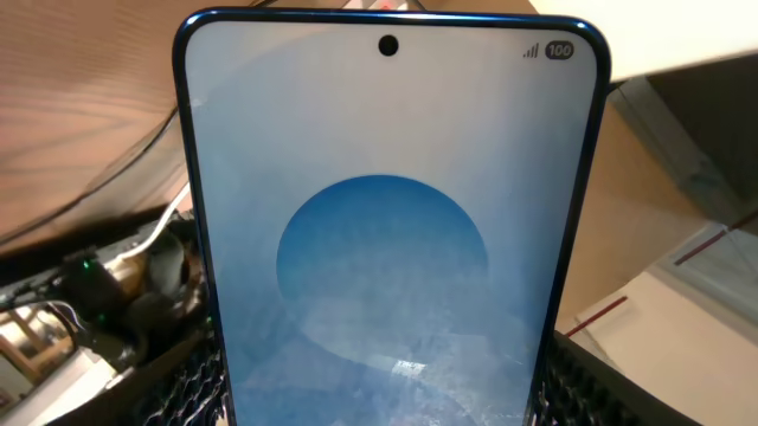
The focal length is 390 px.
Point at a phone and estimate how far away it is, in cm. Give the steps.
Location: (391, 129)
Edge pixels: (197, 215), (576, 223)
Span in the image = sqrt((576 - 197)^2 + (223 - 215)^2) = 379 px
Real span: about 7.6 cm
Distance from the camera = focal length * real span / span in the image = 390 * 7.6 / 379 = 7.8 cm
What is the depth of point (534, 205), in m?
0.076
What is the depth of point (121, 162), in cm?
38.9
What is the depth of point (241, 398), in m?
0.093
